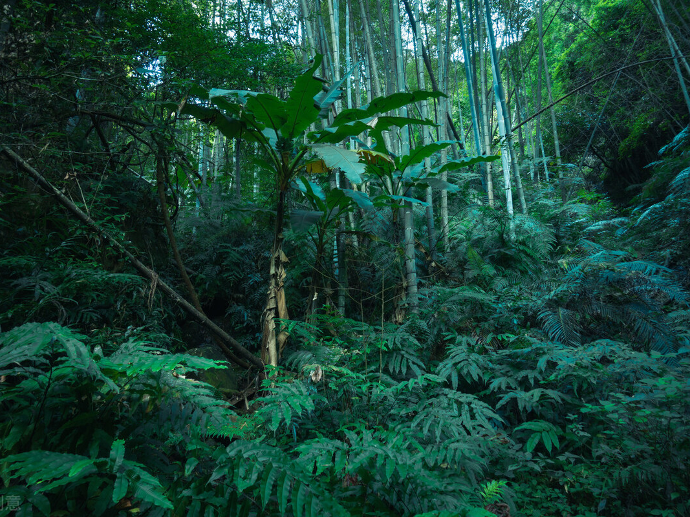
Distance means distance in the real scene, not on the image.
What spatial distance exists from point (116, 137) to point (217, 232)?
1654 millimetres

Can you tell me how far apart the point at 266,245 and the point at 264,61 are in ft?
8.92

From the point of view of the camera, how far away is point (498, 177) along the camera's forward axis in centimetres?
683

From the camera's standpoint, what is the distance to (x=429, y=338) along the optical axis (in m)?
2.88

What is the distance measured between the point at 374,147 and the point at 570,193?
15.6 feet

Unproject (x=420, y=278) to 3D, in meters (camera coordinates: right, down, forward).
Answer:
(0.86, 0.23, 3.99)

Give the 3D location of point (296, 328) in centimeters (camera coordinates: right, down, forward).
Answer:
(-37, 53, 264)

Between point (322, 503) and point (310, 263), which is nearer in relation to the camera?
point (322, 503)

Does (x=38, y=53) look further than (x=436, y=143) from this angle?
No

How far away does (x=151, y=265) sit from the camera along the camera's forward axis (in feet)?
9.88

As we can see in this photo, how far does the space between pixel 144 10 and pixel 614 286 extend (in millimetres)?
5686

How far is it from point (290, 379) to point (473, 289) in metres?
1.96

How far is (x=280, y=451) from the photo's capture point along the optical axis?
1.25 metres

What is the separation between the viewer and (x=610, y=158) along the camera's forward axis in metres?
8.58

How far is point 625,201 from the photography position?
7.94m

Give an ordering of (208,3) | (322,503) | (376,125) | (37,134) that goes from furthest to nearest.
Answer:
(208,3) → (376,125) → (37,134) → (322,503)

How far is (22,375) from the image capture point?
1.32 m

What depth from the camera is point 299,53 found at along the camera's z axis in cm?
760

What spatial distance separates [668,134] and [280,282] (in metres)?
9.01

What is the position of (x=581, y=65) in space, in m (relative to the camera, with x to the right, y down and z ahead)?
(5.86, -4.79, 8.77)

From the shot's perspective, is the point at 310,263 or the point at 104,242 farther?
the point at 310,263

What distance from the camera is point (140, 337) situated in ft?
7.57

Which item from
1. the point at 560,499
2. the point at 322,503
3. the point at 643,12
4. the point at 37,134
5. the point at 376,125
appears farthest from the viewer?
the point at 643,12
